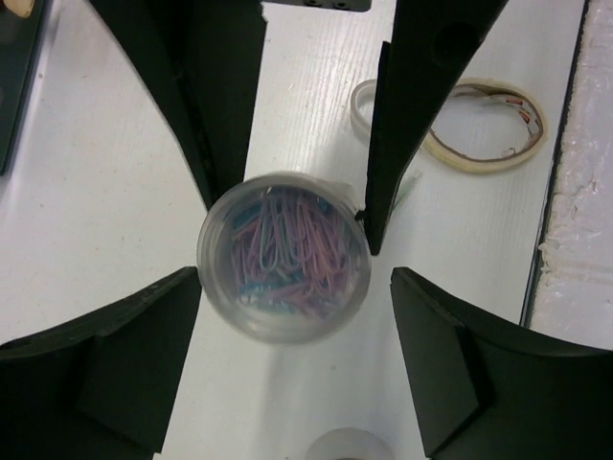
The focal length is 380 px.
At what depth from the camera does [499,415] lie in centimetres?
6.4

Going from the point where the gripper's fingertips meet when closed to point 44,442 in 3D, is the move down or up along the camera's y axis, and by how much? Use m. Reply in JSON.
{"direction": "down", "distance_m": 0.021}

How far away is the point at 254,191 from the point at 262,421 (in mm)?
278

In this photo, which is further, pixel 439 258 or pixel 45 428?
pixel 439 258

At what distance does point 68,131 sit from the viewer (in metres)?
0.358

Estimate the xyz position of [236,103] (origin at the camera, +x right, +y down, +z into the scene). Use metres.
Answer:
(-0.024, -0.043, 0.122)

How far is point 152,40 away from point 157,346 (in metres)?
0.079

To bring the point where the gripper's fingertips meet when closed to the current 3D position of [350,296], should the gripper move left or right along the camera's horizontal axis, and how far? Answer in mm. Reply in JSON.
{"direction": "right", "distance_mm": 19}

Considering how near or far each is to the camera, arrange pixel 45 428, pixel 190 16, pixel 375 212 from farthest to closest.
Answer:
pixel 375 212
pixel 190 16
pixel 45 428

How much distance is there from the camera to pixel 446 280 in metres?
0.322

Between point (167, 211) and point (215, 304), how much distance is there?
24.6 cm

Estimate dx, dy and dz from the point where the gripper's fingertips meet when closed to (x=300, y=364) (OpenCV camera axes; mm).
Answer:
(-2, 98, 181)

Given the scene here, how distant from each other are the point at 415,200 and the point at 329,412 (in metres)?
0.200

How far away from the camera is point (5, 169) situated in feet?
1.183

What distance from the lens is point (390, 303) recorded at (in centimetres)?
32.5

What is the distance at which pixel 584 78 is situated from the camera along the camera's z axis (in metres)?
0.315

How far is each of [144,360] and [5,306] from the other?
363mm

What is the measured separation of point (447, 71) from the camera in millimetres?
73

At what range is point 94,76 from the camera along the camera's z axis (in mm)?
357

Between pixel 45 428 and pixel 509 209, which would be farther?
pixel 509 209

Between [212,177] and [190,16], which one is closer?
[190,16]

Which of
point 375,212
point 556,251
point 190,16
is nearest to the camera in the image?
point 190,16

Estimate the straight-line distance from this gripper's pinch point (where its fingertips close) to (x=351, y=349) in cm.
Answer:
20.0

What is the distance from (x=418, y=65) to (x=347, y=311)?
7.6cm

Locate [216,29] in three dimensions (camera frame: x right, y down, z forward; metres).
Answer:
(-0.025, -0.056, 0.101)

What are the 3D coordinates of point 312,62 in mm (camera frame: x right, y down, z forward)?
(3, -156, 338)

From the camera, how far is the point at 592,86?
1.028 feet
